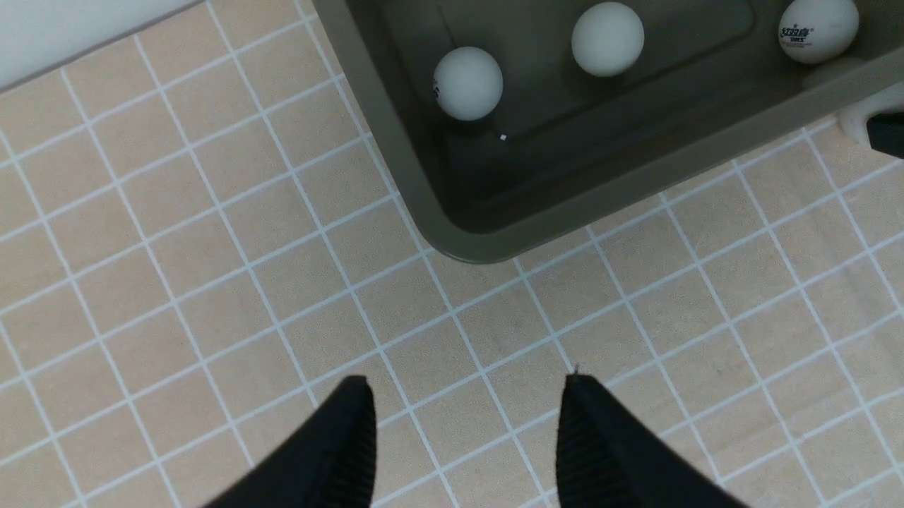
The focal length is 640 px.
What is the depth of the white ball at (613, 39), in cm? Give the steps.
Physical size ≈ 4.1 cm
Edges: (571, 39), (644, 39)
Size in the image = 644 - 571 = 73 px
Distance = focal length × physical size / size in the image = 640 × 4.1 / 73 = 35.9 cm
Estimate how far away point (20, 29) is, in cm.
34.7
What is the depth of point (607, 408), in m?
0.100
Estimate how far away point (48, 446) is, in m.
0.372
